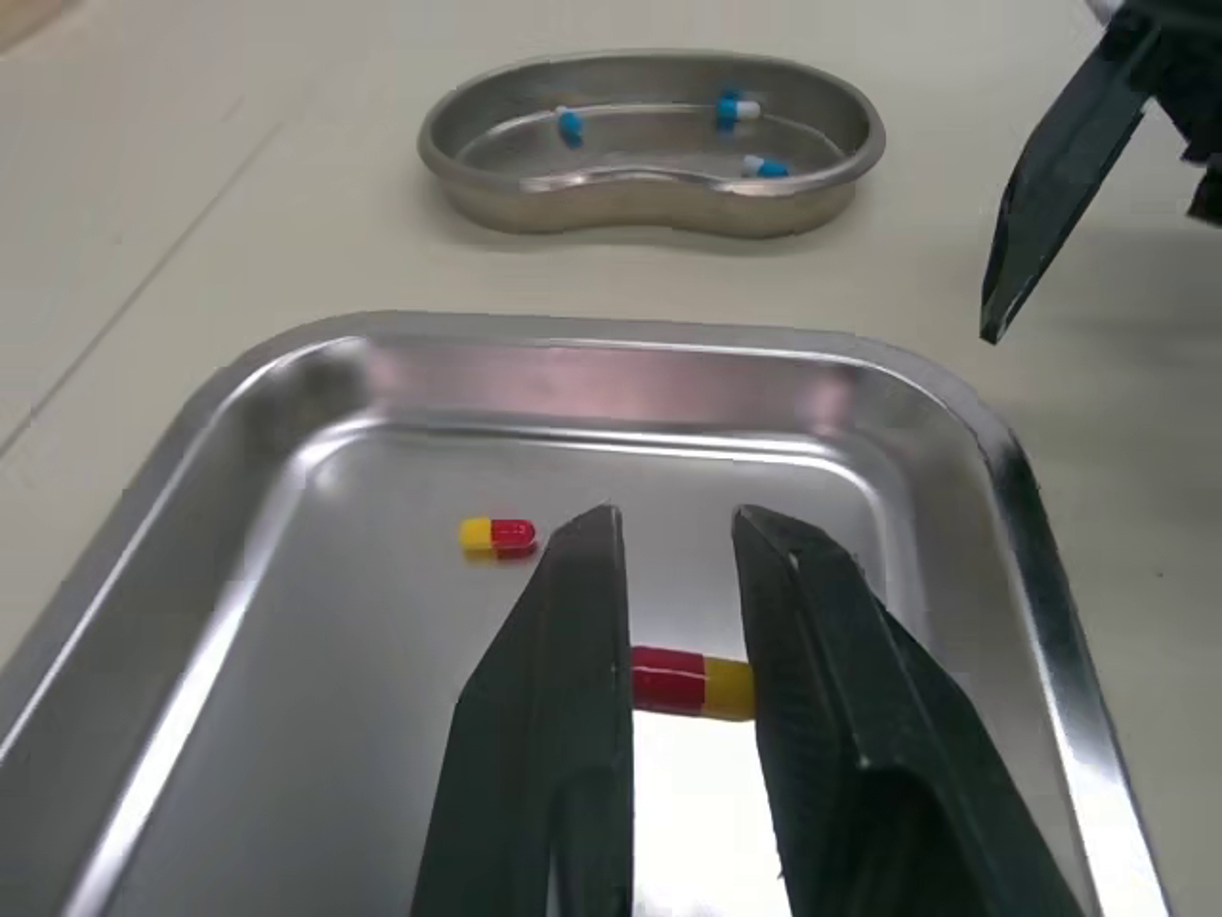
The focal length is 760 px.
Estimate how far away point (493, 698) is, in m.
0.07
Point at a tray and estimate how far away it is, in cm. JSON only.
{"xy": [833, 128], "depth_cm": 30.4}
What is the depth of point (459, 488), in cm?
20.3
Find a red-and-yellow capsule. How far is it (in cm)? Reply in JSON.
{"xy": [673, 679], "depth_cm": 8.6}
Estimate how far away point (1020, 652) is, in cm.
14.4
